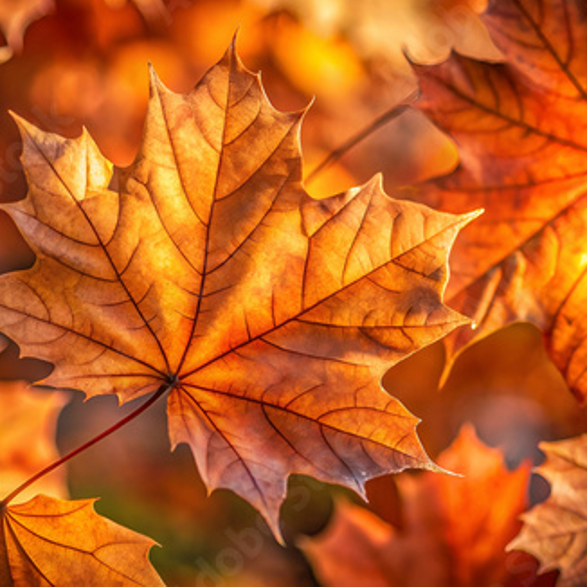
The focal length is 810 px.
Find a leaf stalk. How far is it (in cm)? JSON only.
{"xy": [90, 442], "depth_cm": 18.8}
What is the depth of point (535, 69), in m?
0.212
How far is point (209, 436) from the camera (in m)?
0.188
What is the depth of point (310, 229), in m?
0.180
